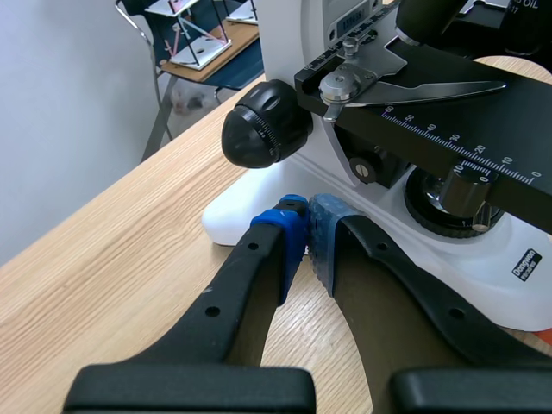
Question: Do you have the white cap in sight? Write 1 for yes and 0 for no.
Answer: 0

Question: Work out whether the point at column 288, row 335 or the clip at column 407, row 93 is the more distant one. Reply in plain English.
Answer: The point at column 288, row 335 sits farther back.

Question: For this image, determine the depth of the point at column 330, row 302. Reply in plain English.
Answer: Somewhere near 294 mm.

